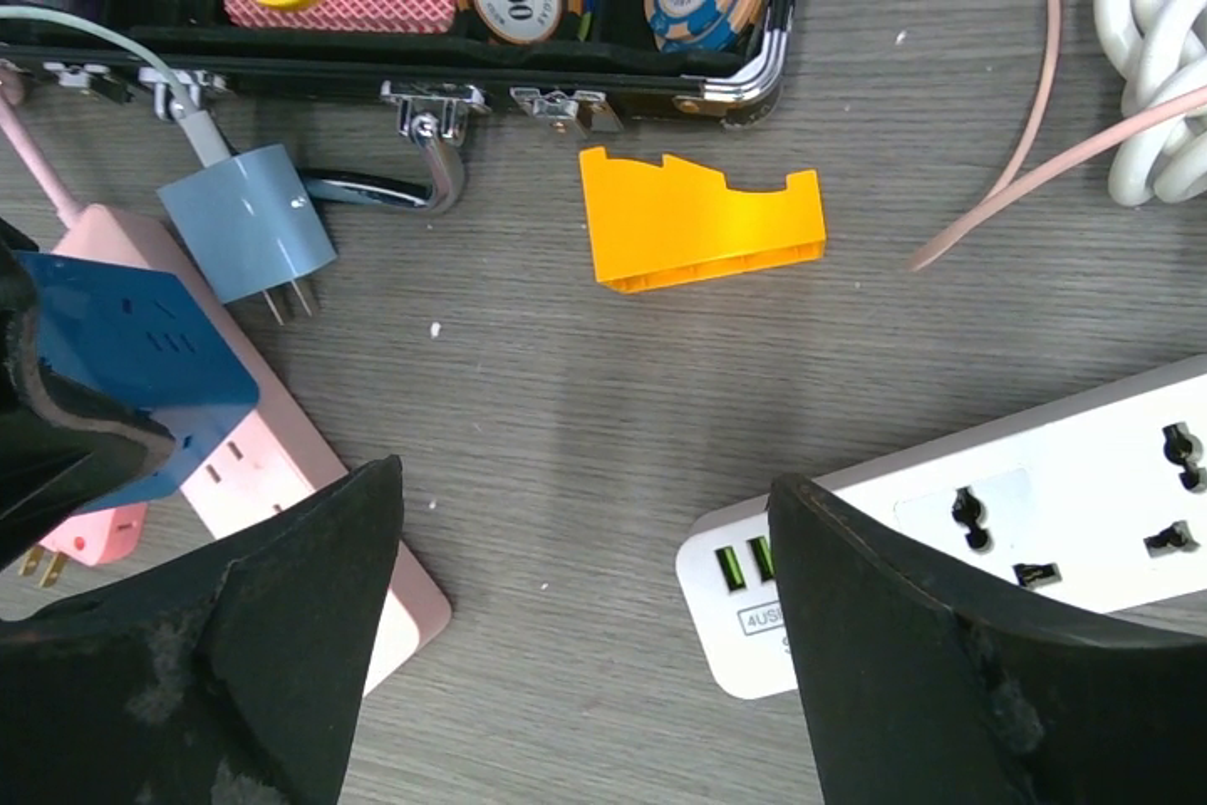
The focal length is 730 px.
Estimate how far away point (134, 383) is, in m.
0.200
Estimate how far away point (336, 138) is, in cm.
26.5
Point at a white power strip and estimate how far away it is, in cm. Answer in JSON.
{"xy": [1118, 498], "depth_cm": 17.4}
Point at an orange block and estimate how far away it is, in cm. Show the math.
Pixel: (679, 230)
Opposite edges: (589, 223), (819, 194)
Apparent span = sqrt((819 - 589)**2 + (223 - 194)**2) = 232 px
True span ~ 6.3 cm
Depth = focal length * true span / apparent span = 730 * 6.3 / 232 = 19.8 cm
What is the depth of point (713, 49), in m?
0.195
